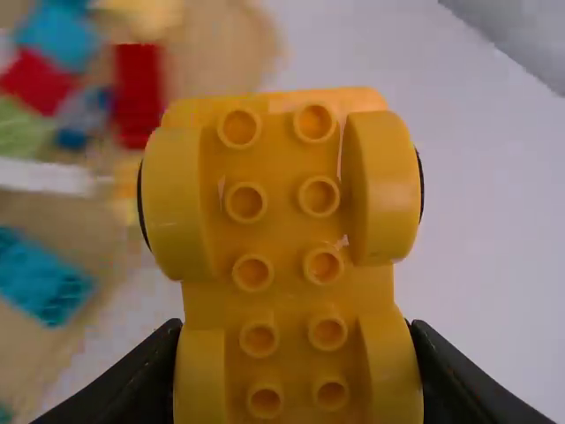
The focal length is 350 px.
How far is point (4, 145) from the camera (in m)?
0.199
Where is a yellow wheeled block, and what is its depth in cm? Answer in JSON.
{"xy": [288, 265], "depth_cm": 7.9}
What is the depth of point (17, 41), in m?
0.204
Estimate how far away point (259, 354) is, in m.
0.077
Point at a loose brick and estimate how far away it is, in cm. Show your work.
Pixel: (44, 278)
Opposite edges: (16, 307), (52, 251)
Size in the image = sqrt((52 - 16)^2 + (307 - 251)^2) = 67 px
True size: about 3.5 cm
Depth = focal length * true size / size in the image = 350 * 3.5 / 67 = 18.3 cm
